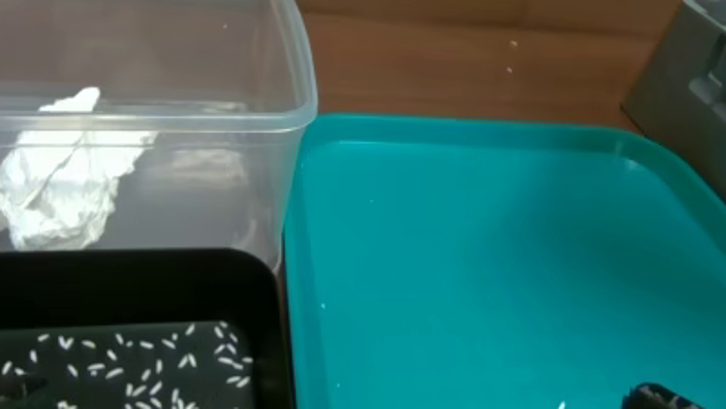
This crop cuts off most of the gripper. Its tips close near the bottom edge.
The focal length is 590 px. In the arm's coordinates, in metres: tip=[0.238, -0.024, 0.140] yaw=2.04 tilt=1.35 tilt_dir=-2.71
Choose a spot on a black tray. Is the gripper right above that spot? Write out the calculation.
Black tray: at (9, 297)
Spot straight below the gripper: below the image
Error right in the image ~ -0.127 m
Error up in the image ~ 0.119 m
Image right, in the arm's axes = (cos(yaw), sin(yaw)) = (cos(2.04), sin(2.04)) = (-0.452, 0.892)
Image up, in the arm's axes = (-sin(yaw), cos(yaw)) = (-0.892, -0.452)
Move = error right * image right + error up * image up = -0.127 * (-0.452, 0.892) + 0.119 * (-0.892, -0.452) = (-0.049, -0.167) m
Target = tip + move = (0.238, -0.024) + (-0.049, -0.167) = (0.189, -0.191) m
Distance to move = sqrt((-0.049)**2 + (-0.167)**2) = 0.174 m
Lined up (within 0.02 m)? 0.174 >= 0.02, so no
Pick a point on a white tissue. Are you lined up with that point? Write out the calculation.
White tissue: at (51, 189)
Spot straight below the gripper: below the image
Error right in the image ~ -0.113 m
Error up in the image ~ 0.147 m
Image right, in the arm's axes = (cos(yaw), sin(yaw)) = (cos(2.04), sin(2.04)) = (-0.452, 0.892)
Image up, in the arm's axes = (-sin(yaw), cos(yaw)) = (-0.892, -0.452)
Move = error right * image right + error up * image up = -0.113 * (-0.452, 0.892) + 0.147 * (-0.892, -0.452) = (-0.080, -0.167) m
Target = tip + move = (0.238, -0.024) + (-0.080, -0.167) = (0.158, -0.191) m
Distance to move = sqrt((-0.080)**2 + (-0.167)**2) = 0.185 m
Lined up (within 0.02 m)? 0.185 >= 0.02, so no
